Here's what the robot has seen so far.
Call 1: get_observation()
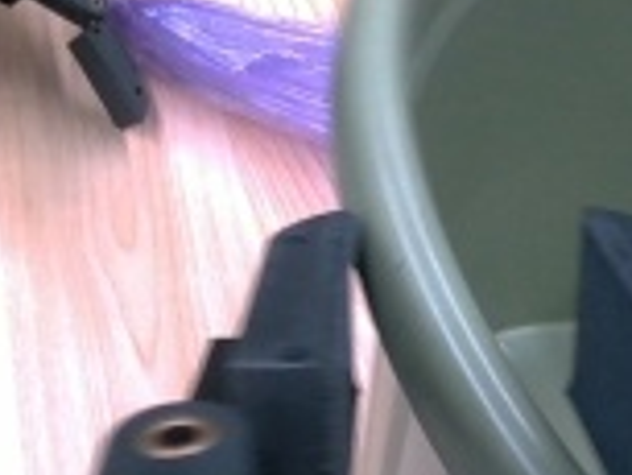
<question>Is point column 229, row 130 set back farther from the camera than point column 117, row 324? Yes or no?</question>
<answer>Yes</answer>
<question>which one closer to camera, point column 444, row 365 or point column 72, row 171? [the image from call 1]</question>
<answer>point column 444, row 365</answer>
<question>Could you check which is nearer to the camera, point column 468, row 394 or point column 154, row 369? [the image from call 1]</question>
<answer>point column 468, row 394</answer>
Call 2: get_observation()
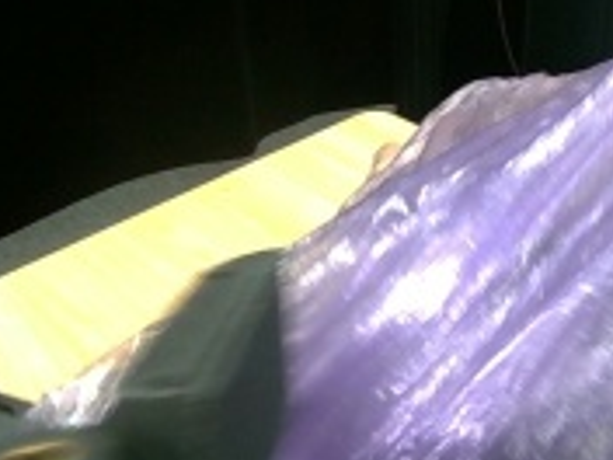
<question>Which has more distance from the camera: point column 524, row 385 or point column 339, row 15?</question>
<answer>point column 339, row 15</answer>
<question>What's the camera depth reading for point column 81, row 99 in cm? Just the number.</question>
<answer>132.4</answer>
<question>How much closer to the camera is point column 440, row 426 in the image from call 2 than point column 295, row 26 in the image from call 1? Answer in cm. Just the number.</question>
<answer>28.7</answer>
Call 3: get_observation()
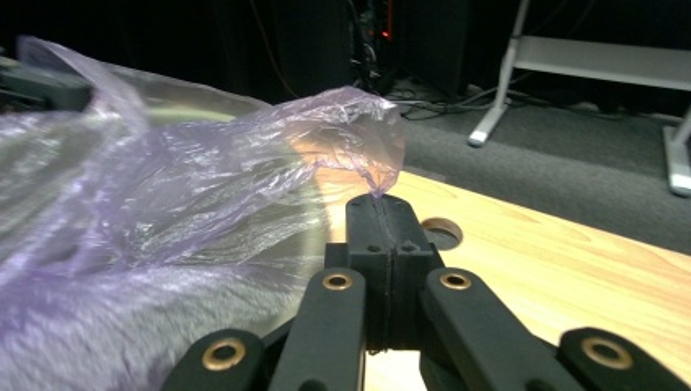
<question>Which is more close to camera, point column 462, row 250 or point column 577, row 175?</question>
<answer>point column 462, row 250</answer>
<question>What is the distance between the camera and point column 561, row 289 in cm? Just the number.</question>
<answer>32.8</answer>
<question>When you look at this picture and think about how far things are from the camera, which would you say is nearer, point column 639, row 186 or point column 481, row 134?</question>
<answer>point column 639, row 186</answer>
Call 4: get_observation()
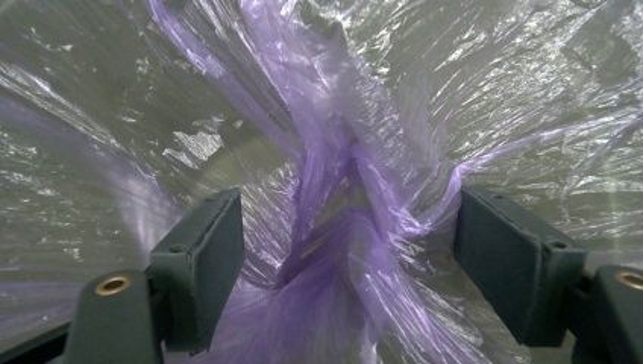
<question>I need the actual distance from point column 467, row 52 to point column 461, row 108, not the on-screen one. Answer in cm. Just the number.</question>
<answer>2.1</answer>
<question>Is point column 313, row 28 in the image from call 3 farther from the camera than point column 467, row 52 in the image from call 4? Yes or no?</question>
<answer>Yes</answer>
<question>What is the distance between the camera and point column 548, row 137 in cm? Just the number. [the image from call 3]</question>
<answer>167.9</answer>
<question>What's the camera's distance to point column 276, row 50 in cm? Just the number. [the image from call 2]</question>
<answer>150.4</answer>
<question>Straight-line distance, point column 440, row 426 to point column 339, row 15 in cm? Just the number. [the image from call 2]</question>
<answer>152.6</answer>
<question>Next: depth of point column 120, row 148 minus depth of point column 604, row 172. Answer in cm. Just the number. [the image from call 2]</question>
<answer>130.6</answer>
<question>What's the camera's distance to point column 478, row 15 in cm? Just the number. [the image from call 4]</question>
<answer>12.1</answer>
